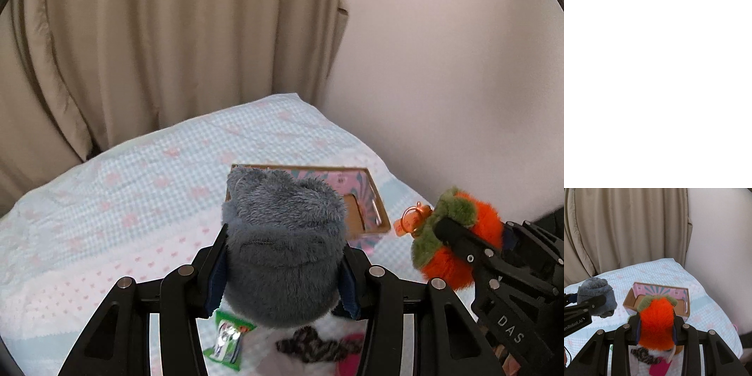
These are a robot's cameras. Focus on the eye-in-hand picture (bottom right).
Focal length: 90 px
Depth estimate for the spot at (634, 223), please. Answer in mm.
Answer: 641
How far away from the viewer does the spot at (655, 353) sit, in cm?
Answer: 29.0
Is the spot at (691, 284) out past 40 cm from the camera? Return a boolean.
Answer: True
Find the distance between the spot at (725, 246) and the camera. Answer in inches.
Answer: 17.3
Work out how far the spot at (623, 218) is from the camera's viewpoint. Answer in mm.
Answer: 578
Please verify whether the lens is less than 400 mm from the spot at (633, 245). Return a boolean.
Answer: False
